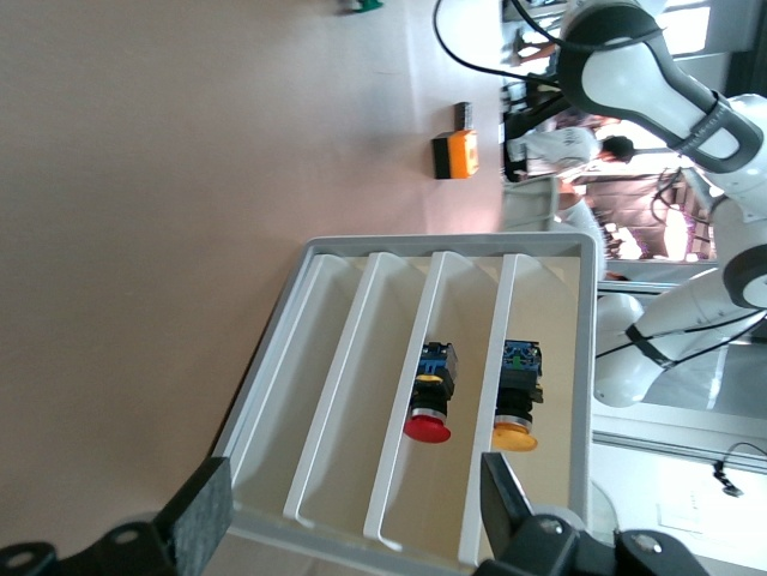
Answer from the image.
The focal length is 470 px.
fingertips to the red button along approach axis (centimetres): 19.2
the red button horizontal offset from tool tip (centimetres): right by 3.9
